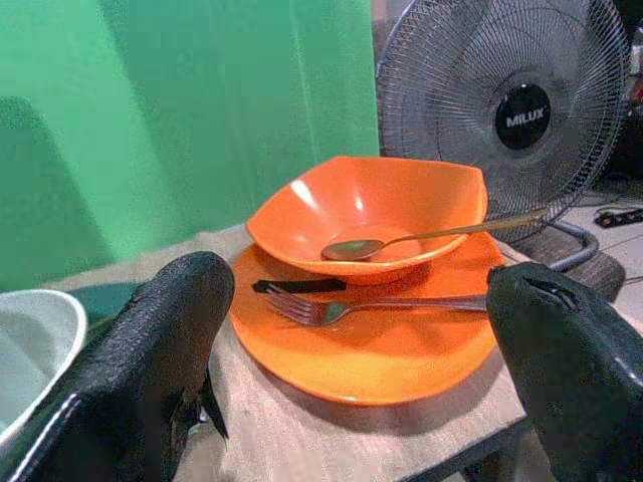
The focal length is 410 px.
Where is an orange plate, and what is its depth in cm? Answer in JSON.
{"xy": [352, 198], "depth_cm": 37.2}
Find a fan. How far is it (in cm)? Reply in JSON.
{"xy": [505, 87], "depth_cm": 57.2}
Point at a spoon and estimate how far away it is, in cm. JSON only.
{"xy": [356, 250], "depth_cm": 33.9}
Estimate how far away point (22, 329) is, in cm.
23.7
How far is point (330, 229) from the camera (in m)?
0.360
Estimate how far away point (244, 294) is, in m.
0.316
